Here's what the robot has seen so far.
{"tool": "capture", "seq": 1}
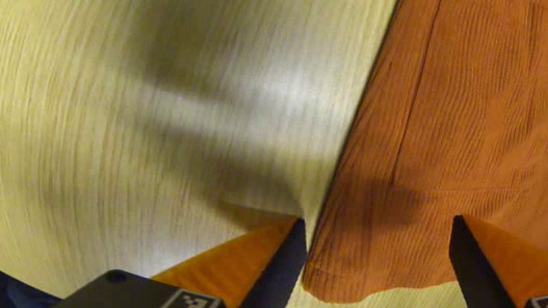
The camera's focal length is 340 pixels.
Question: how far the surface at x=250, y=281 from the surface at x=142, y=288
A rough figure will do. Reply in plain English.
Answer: I'd say 0.03 m.

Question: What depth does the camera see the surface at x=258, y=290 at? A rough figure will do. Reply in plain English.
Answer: It's about 0.10 m away.

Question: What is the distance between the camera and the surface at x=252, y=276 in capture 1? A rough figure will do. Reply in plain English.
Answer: It's 0.10 m away.

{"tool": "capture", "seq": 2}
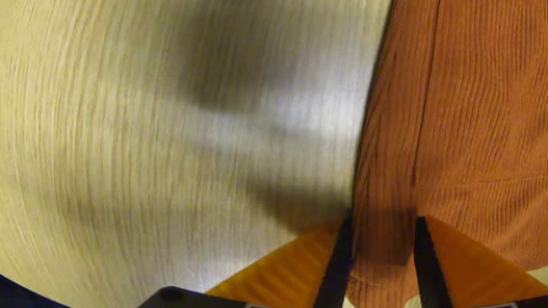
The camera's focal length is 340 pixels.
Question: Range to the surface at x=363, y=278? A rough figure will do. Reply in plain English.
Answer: Looks like 0.16 m.

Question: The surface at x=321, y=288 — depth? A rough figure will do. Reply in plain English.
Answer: Somewhere near 0.10 m.

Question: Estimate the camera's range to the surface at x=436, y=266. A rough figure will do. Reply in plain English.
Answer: It's 0.10 m away.

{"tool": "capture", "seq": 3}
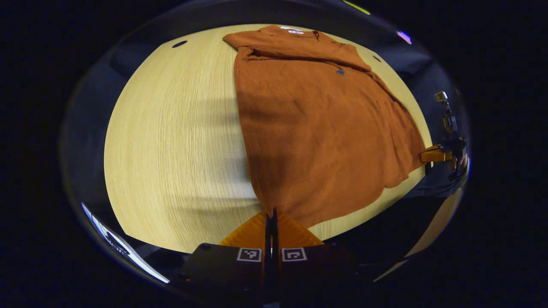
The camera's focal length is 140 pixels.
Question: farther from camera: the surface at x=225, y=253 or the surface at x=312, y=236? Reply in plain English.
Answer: The surface at x=312, y=236 is farther.

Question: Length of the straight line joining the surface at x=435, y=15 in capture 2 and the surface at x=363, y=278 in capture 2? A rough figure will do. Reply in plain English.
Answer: 0.15 m or so.

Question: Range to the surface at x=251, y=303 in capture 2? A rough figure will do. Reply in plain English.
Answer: Close to 0.09 m.

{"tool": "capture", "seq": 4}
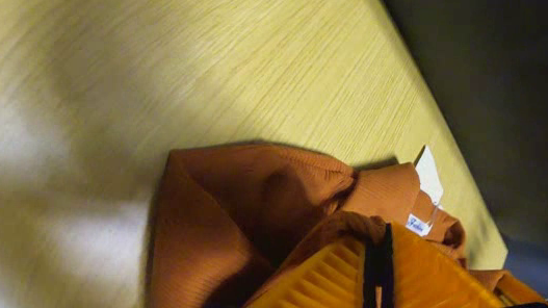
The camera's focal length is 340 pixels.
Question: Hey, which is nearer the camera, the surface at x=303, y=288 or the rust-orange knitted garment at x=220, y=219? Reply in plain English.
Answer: The surface at x=303, y=288 is closer to the camera.

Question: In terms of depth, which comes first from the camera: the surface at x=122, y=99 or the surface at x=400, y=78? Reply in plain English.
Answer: The surface at x=122, y=99 is nearer.

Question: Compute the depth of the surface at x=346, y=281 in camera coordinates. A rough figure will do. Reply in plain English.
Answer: I'd say 0.10 m.

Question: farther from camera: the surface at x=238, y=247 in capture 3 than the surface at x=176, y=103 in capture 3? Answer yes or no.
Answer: No

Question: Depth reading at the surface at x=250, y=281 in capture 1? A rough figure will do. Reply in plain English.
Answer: It's roughly 0.10 m from the lens.

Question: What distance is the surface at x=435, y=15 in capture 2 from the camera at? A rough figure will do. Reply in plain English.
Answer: It's roughly 0.12 m from the lens.

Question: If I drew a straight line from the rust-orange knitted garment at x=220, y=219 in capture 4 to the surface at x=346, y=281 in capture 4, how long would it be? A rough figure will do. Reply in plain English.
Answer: Straight line: 0.06 m.

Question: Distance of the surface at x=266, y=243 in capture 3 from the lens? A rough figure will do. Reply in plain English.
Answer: It's about 0.08 m away.

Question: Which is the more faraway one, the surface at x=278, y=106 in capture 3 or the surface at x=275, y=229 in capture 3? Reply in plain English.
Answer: The farther one is the surface at x=278, y=106 in capture 3.

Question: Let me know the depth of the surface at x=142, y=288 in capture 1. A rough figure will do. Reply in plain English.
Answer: I'd estimate 0.09 m.

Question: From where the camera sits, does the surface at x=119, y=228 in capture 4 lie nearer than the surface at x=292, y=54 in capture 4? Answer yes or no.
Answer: Yes

